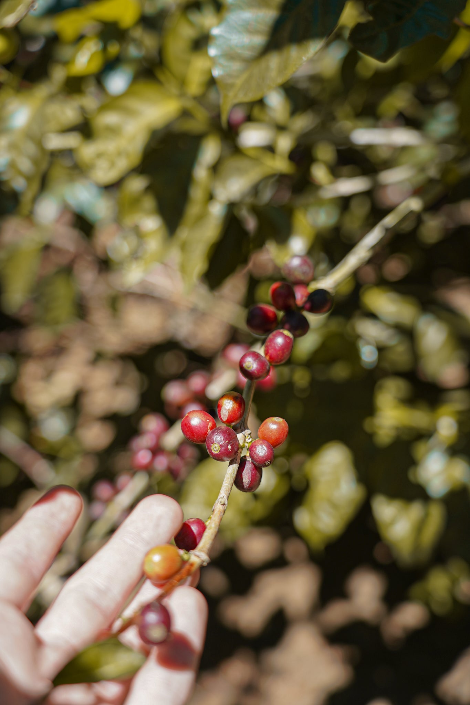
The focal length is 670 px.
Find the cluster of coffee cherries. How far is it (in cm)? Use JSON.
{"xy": [164, 572], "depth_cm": 23.3}
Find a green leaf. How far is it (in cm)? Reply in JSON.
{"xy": [329, 495], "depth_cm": 38.1}
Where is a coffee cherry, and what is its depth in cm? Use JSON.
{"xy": [154, 624], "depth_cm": 23.4}
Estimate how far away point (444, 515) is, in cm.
39.2
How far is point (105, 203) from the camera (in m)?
0.485
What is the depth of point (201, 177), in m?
0.376
